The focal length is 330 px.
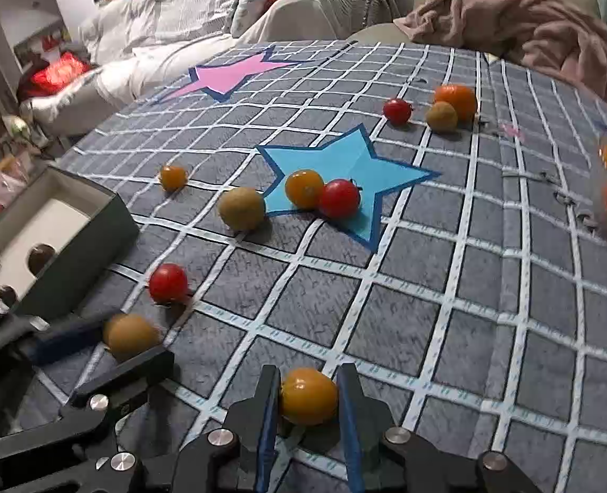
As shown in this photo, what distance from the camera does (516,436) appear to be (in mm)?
92

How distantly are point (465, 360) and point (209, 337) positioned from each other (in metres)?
0.116

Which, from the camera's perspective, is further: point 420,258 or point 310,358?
point 420,258

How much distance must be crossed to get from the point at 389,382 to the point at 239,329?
0.236 feet

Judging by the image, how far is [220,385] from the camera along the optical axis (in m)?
0.128

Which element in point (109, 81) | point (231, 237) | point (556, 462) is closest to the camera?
point (556, 462)

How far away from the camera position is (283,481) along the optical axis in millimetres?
98

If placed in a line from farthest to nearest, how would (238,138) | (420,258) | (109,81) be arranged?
(109,81)
(238,138)
(420,258)

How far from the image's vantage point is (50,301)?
0.156 m

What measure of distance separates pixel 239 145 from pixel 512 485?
0.272 m

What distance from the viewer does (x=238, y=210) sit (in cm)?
17.6

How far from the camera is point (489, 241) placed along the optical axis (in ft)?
0.519

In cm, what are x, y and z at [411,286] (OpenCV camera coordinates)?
(5.1, 1.8, 14.7)

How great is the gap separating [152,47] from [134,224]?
1.850 meters

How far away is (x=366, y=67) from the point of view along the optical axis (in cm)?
36.3

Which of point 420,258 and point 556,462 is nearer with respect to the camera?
point 556,462

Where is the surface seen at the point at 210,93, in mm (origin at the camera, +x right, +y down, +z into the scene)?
(-118, -201, 375)

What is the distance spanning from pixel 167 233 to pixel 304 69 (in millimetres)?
300

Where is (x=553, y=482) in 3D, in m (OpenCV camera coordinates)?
(0.102, 0.089, 0.074)

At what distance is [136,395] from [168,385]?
0.088 feet

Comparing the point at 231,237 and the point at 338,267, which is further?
the point at 231,237

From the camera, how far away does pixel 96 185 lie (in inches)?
8.13

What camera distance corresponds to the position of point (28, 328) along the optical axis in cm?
10.3
